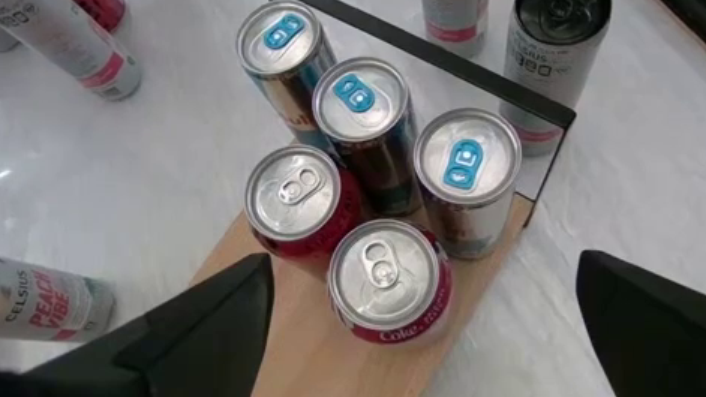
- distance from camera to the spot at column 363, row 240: 0.25 metres
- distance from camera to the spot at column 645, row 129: 0.40 metres
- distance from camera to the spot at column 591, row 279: 0.10 metres
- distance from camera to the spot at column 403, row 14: 0.49 metres
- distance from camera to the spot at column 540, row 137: 0.29 metres
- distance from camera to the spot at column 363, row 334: 0.24 metres
